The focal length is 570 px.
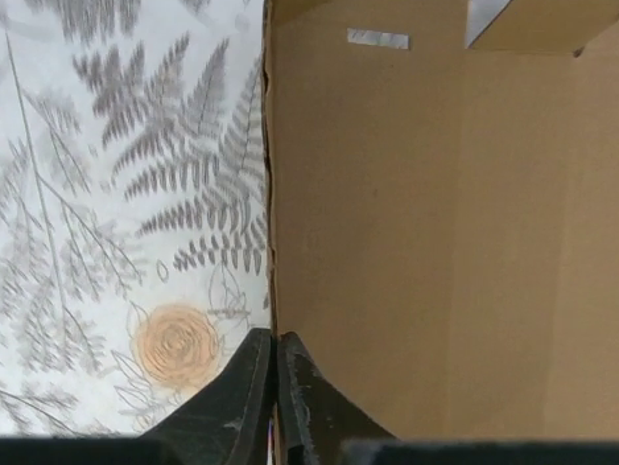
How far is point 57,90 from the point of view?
256mm

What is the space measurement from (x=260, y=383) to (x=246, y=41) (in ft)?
0.626

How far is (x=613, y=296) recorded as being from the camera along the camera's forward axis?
25.8 centimetres

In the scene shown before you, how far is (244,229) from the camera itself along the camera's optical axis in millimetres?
259

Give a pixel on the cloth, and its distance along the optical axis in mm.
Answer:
(42, 147), 256 mm

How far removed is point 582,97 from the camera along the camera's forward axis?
0.821 ft

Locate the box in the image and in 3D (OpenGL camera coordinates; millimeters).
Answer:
[572, 213], at (113, 8, -254)

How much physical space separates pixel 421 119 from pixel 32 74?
174 millimetres

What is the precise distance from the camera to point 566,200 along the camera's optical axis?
0.832 ft

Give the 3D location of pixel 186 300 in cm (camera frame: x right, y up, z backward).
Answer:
(-5.7, -3.1, -26.0)

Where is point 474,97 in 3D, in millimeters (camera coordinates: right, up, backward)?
(69, 56, -248)

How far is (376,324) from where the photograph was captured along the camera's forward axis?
0.248 meters

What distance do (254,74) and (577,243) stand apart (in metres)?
0.160

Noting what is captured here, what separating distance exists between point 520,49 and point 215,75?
0.425ft

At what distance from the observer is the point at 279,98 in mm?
242

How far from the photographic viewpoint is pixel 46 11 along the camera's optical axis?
254 mm
